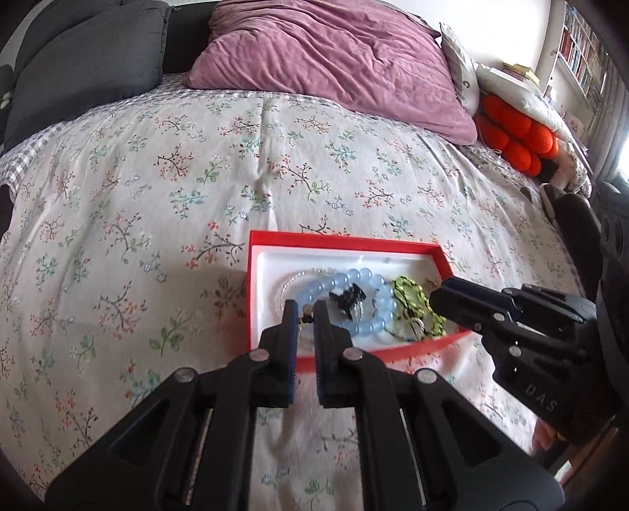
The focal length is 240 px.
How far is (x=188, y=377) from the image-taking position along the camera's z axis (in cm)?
6.4

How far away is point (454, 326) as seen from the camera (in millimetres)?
169

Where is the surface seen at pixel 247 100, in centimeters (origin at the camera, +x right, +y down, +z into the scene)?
(-9.9, -25.7, 36.0)

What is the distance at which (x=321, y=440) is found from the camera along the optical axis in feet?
0.43

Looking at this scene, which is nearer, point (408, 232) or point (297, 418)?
point (297, 418)

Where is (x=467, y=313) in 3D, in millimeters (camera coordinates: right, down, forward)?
(94, 38, 112)

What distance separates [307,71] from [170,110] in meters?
0.31

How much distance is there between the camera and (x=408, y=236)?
0.28m

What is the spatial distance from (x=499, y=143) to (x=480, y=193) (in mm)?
502

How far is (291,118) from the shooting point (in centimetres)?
33.8

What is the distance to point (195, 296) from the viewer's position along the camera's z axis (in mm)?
180

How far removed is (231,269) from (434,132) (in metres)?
0.65

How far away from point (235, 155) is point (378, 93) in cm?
41.6

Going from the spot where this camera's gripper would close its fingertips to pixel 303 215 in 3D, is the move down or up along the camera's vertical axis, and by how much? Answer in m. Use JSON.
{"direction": "up", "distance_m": 0.069}

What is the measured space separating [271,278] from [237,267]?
0.162ft

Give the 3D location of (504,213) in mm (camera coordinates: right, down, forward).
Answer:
(403, -68, 358)

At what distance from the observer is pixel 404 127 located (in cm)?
47.4

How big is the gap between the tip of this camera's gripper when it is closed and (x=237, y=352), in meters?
0.07

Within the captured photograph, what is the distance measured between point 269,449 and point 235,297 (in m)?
0.12

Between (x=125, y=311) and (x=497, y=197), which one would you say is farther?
(x=497, y=197)

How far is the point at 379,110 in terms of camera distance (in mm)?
492

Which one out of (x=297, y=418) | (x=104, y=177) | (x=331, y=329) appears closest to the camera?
(x=331, y=329)

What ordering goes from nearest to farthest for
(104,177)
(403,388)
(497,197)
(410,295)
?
(403,388), (410,295), (104,177), (497,197)

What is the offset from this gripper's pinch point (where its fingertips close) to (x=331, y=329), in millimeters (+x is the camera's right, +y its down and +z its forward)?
(11, -1, -36)

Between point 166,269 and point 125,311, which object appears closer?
point 125,311

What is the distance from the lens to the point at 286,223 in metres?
0.25

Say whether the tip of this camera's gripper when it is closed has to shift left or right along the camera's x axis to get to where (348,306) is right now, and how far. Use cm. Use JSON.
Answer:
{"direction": "right", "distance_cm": 3.0}
